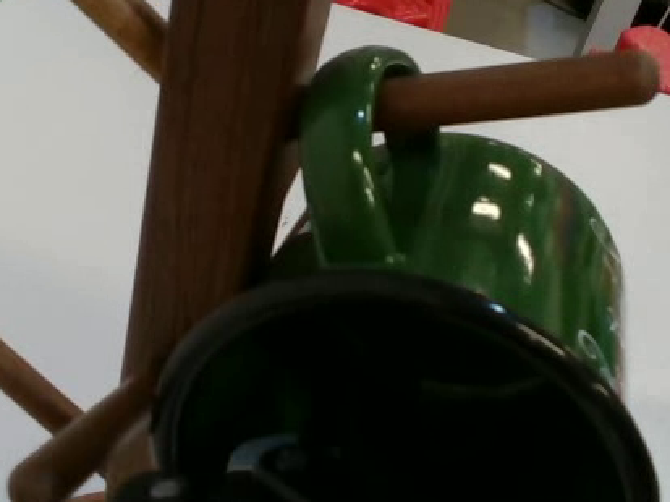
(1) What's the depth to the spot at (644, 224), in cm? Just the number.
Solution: 65.4
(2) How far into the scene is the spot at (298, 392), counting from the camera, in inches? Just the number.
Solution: 7.8
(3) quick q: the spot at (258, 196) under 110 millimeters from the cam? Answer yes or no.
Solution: no
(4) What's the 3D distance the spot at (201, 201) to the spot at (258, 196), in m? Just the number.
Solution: 0.011
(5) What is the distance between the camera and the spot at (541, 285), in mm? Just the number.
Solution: 172
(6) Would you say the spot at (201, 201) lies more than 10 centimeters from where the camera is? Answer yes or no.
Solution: yes
